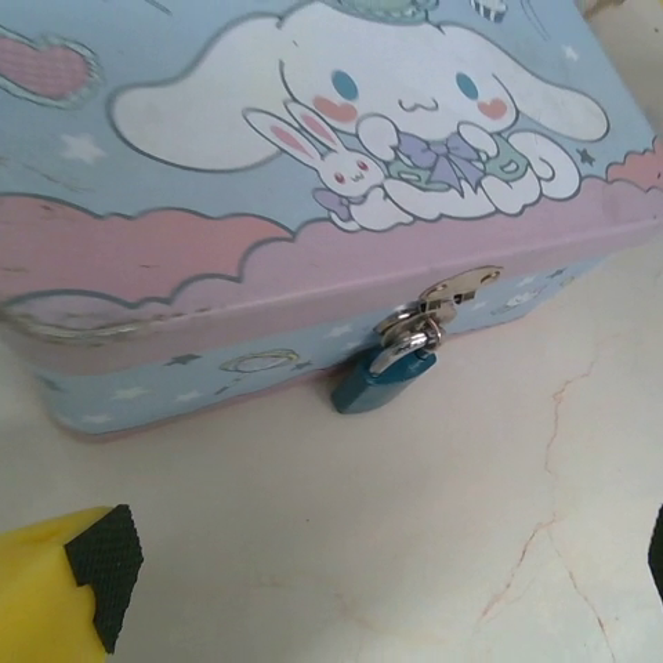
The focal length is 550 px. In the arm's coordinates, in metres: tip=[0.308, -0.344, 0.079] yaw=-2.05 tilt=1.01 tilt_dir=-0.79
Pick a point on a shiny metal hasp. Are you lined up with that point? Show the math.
Shiny metal hasp: at (459, 290)
Spot straight below the gripper: (291, 563)
Error right in the image ≈ 0.019 m
Error up in the image ≈ 0.055 m
Image right, in the arm's axes = (cos(yaw), sin(yaw)) = (cos(-2.05), sin(-2.05)) = (-0.461, -0.887)
Image up, in the arm's axes = (-sin(yaw), cos(yaw)) = (0.887, -0.461)
Move = error right × image right + error up × image up = 0.019 × (-0.461, -0.887) + 0.055 × (0.887, -0.461) = (0.040, -0.042) m
New position = tip + move = (0.308, -0.344) + (0.040, -0.042) = (0.348, -0.386) m
Length of the move = √(0.040² + (-0.042)²) = 0.058 m
Lined up (within 0.02 m)? 0.058 ≥ 0.02, so no
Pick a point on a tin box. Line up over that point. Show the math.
Tin box: at (312, 180)
Spot straight below the gripper: (291, 563)
Error right in the image ≈ -0.022 m (as if seen from straight overhead; perspective puts the point's pixel right of the landing spot)
Error up in the image ≈ 0.060 m
Image right, in the arm's axes = (cos(yaw), sin(yaw)) = (cos(-2.05), sin(-2.05)) = (-0.461, -0.887)
Image up, in the arm's axes = (-sin(yaw), cos(yaw)) = (0.887, -0.461)
Move = error right × image right + error up × image up = -0.022 × (-0.461, -0.887) + 0.060 × (0.887, -0.461) = (0.063, -0.008) m
New position = tip + move = (0.308, -0.344) + (0.063, -0.008) = (0.371, -0.352) m
Length of the move = √(0.063² + (-0.008)²) = 0.064 m
Lined up before moving (within 0.02 m)? 0.064 ≥ 0.02, so no
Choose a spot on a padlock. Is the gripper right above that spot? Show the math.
Padlock: at (381, 381)
Spot straight below the gripper: (291, 563)
Error right in the image ≈ 0.016 m
Error up in the image ≈ 0.045 m
Image right, in the arm's axes = (cos(yaw), sin(yaw)) = (cos(-2.05), sin(-2.05)) = (-0.461, -0.887)
Image up, in the arm's axes = (-sin(yaw), cos(yaw)) = (0.887, -0.461)
Move = error right × image right + error up × image up = 0.016 × (-0.461, -0.887) + 0.045 × (0.887, -0.461) = (0.033, -0.035) m
New position = tip + move = (0.308, -0.344) + (0.033, -0.035) = (0.341, -0.379) m
Length of the move = √(0.033² + (-0.035)²) = 0.048 m
Lined up (within 0.02 m)? 0.048 ≥ 0.02, so no
